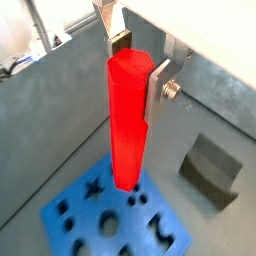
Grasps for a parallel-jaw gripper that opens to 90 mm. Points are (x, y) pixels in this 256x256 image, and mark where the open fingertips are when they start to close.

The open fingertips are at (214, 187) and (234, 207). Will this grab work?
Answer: No

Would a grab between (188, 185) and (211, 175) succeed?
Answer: Yes

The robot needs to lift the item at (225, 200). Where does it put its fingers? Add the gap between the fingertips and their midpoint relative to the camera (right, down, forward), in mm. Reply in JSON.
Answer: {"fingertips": [[196, 192], [216, 181]], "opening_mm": 60, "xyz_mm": [199, 105, 377]}

